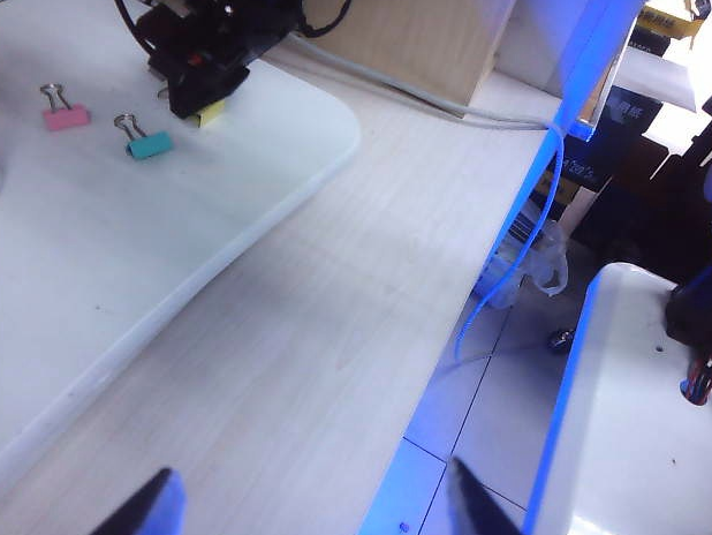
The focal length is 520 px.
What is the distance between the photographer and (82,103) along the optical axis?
374mm

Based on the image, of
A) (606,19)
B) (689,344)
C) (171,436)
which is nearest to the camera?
(171,436)

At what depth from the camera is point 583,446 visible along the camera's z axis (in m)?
0.339

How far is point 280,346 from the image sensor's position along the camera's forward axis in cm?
35.2

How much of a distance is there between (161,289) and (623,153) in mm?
1243

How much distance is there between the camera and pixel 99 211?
1.049 ft

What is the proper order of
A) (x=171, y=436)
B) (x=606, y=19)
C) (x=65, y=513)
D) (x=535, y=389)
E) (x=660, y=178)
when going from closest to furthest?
(x=65, y=513) < (x=171, y=436) < (x=606, y=19) < (x=535, y=389) < (x=660, y=178)

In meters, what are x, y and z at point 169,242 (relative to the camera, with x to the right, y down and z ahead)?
(-0.111, -0.015, 0.316)

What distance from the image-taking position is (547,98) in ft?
1.970

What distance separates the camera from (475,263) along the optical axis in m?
0.432

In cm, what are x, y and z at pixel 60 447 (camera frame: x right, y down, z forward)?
(-16.2, 9.9, 29.1)

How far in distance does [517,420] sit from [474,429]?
0.372ft

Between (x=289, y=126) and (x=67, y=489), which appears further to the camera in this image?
(x=289, y=126)

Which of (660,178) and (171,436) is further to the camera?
(660,178)

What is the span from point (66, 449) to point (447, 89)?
45.0cm

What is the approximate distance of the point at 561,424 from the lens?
359mm

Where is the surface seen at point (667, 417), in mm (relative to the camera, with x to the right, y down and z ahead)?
(214, 103, 358)

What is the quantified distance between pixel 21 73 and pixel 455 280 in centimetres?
35.6

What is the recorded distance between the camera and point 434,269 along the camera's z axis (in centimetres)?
42.0

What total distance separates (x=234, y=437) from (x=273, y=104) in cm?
25.2

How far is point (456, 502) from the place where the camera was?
85 mm

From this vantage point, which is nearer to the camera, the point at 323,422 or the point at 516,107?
the point at 323,422

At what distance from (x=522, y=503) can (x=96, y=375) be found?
1038mm
